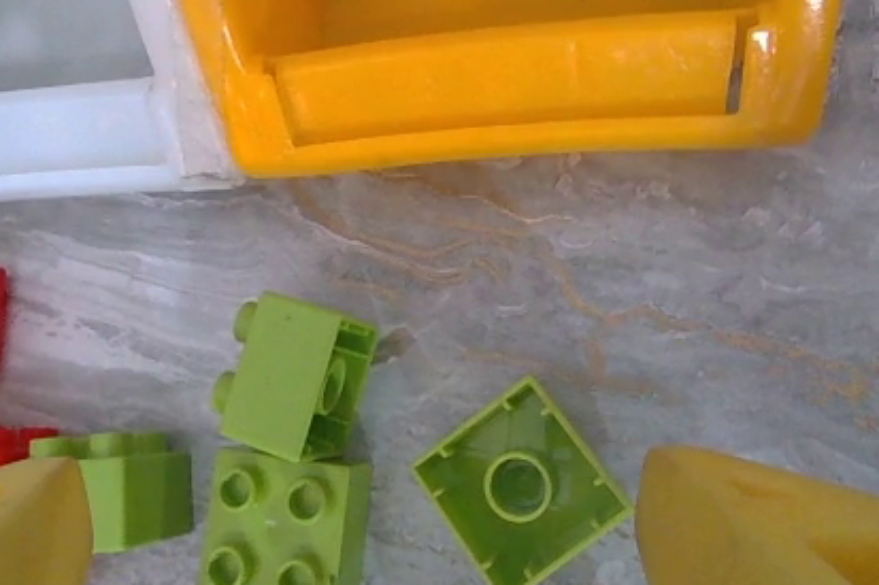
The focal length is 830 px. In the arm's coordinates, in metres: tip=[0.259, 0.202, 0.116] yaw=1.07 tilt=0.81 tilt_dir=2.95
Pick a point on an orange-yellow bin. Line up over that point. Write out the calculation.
Orange-yellow bin: pixel (501, 84)
Going straight down, the gripper lands at: (490, 474)
Error right in the picture ≈ 0.012 m
Error up in the picture ≈ 0.074 m
Picture right, in the arm's axes = (cos(yaw), sin(yaw)) = (cos(1.07), sin(1.07)) = (0.480, 0.877)
Picture up, in the arm's axes = (-sin(yaw), cos(yaw)) = (-0.877, 0.480)
Move = error right * picture right + error up * picture up = 0.012 * (0.480, 0.877) + 0.074 * (-0.877, 0.480) = (-0.059, 0.046) m
Goal = tip + move = (0.259, 0.202) + (-0.059, 0.046) = (0.200, 0.248) m
Distance to move = sqrt((-0.059)^2 + 0.046^2) = 0.075 m
Lined up to begin with (within 0.02 m)? 0.075 >= 0.02, so no
